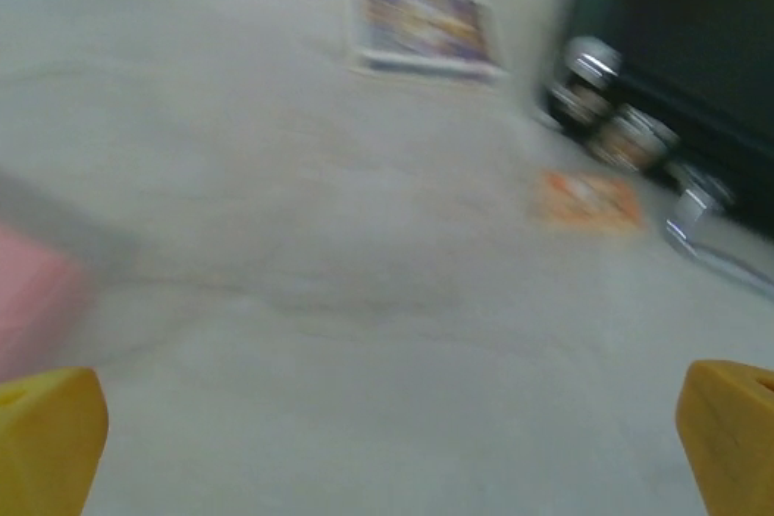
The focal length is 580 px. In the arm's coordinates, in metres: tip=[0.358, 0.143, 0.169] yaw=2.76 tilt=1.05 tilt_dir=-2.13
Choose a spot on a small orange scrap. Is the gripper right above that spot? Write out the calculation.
Small orange scrap: pixel (588, 197)
Spot straight below the gripper: (268, 483)
Offset right in the picture ≈ 0.158 m
Offset up in the picture ≈ 0.142 m
Picture right, in the arm's axes = (cos(yaw), sin(yaw)) = (cos(2.76), sin(2.76)) = (-0.928, 0.372)
Picture up, in the arm's axes = (-sin(yaw), cos(yaw)) = (-0.372, -0.928)
Move = offset right * picture right + offset up * picture up = 0.158 * (-0.928, 0.372) + 0.142 * (-0.372, -0.928) = (-0.199, -0.073) m
Goal = tip + move = (0.358, 0.143) + (-0.199, -0.073) = (0.159, 0.070) m
Distance to move = sqrt((-0.199)^2 + (-0.073)^2) = 0.212 m
Lined up (within 0.02 m)? 0.212 >= 0.02, so no
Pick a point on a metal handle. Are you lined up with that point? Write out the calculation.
Metal handle: pixel (742, 252)
Spot straight below the gripper: (268, 483)
Offset right in the picture ≈ 0.269 m
Offset up in the picture ≈ 0.128 m
Picture right, in the arm's axes = (cos(yaw), sin(yaw)) = (cos(2.76), sin(2.76)) = (-0.928, 0.372)
Picture up, in the arm's axes = (-sin(yaw), cos(yaw)) = (-0.372, -0.928)
Move = offset right * picture right + offset up * picture up = 0.269 * (-0.928, 0.372) + 0.128 * (-0.372, -0.928) = (-0.297, -0.019) m
Goal = tip + move = (0.358, 0.143) + (-0.297, -0.019) = (0.061, 0.124) m
Distance to move = sqrt((-0.297)^2 + (-0.019)^2) = 0.298 m
Lined up (within 0.02 m)? 0.298 >= 0.02, so no
